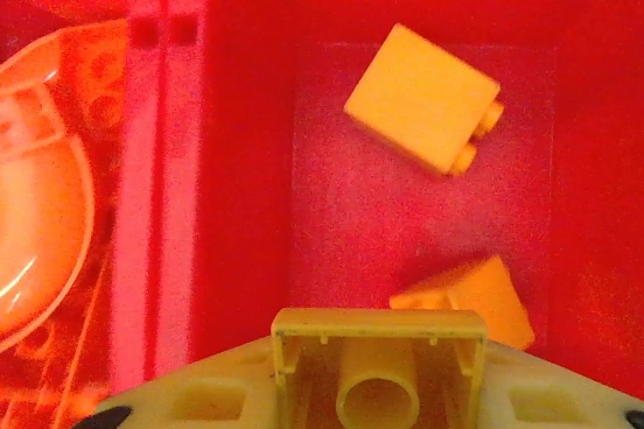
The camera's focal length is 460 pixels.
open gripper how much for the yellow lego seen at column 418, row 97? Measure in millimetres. 32mm
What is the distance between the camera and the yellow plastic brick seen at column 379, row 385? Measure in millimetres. 76mm
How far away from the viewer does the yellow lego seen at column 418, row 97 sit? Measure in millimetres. 141mm
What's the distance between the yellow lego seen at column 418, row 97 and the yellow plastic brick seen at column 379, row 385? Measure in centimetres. 9.1cm
